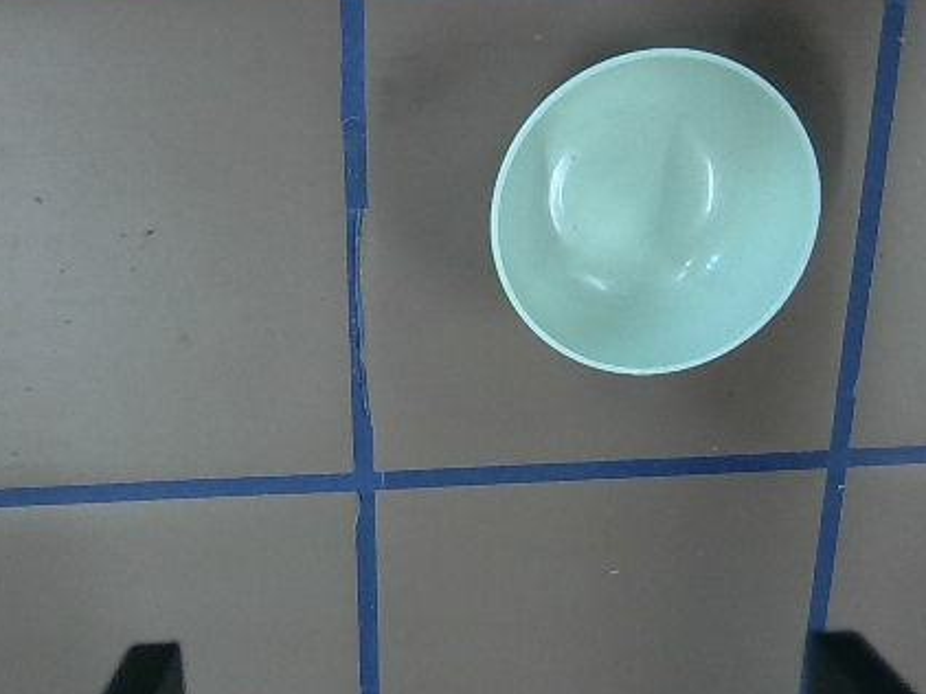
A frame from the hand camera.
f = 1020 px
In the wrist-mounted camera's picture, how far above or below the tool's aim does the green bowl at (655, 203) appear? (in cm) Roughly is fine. 6 cm up in the wrist view.
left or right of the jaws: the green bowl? It's right for the green bowl.
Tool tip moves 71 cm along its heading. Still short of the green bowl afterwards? no
